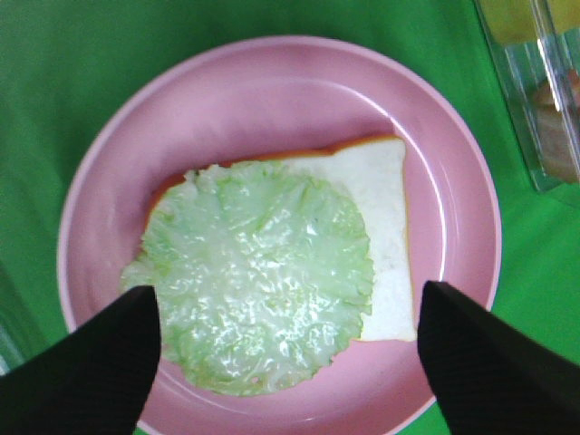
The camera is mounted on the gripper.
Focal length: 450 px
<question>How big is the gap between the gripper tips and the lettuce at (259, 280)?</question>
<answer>~9.3 cm</answer>
